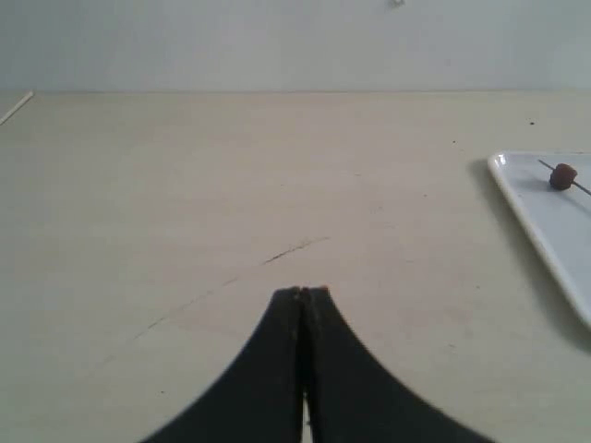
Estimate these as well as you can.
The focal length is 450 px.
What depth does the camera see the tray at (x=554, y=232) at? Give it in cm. About 40.9cm from the camera.
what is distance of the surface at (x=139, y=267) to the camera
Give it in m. Estimated at 0.375m.
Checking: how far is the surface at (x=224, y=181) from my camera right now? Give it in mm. Roughly 482mm.
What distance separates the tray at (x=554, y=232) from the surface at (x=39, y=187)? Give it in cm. Roughly 50.0cm.
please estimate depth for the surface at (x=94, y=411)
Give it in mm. The camera is 274mm from the surface at (x=94, y=411).
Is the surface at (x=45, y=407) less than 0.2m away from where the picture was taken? no
